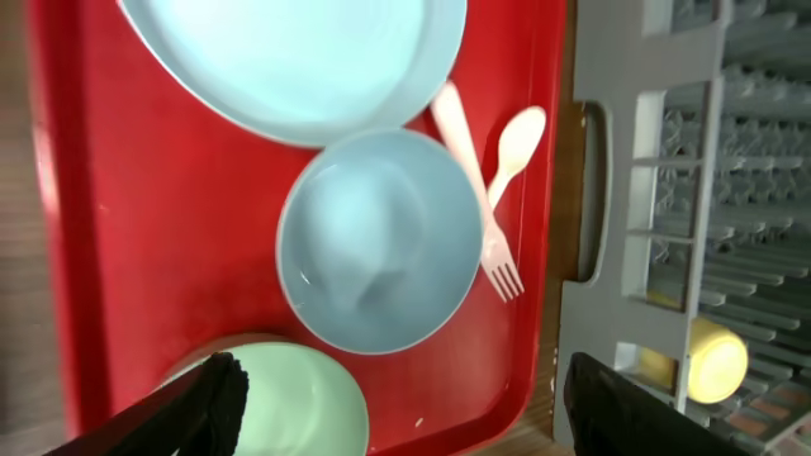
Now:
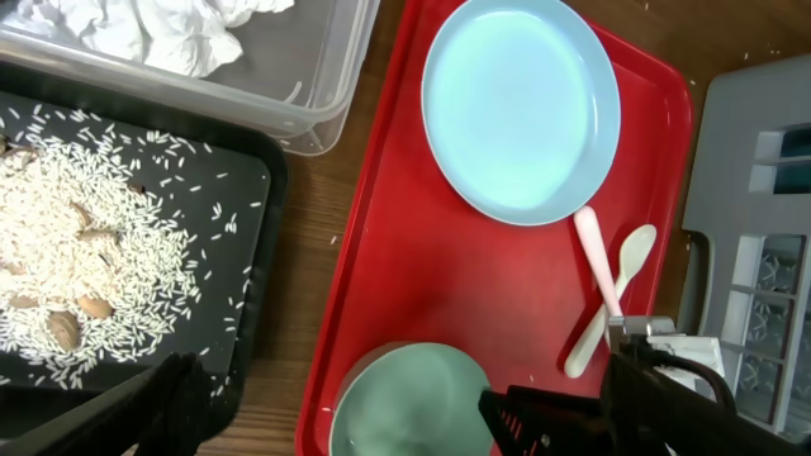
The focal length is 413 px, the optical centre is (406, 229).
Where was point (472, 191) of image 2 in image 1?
[267, 112]
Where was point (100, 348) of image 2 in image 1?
out of view
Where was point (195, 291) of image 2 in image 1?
out of view
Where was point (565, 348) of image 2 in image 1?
hidden
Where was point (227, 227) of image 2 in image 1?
out of view
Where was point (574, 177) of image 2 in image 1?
[420, 61]
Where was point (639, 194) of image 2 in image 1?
[514, 67]
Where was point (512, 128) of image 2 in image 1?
[311, 2]
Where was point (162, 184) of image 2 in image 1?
out of view
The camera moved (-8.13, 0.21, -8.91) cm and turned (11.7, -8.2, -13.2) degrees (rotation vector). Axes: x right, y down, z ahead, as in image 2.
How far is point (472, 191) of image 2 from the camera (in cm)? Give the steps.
In image 1: (267, 112)
Lens distortion: small
Without the rotation = (267, 112) rotated by (-11.7, 8.2, 13.2) degrees = (353, 181)
Parallax in x = 353 − 472 = -119 px
Pixels from centre = 353 − 406 = -53 px
Depth = (focal length × move right − pixels from centre × move ahead) ÷ parallax = (413 × (-8.13) − (-53) × (-8.91)) ÷ (-119) = (-3357.69 − 472.23) ÷ (-119) = -3829.92 ÷ (-119) = 32.2 cm
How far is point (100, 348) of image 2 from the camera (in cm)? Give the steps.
In image 1: out of view, so can't triangulate
Estimated depth ≈ 24.8 cm
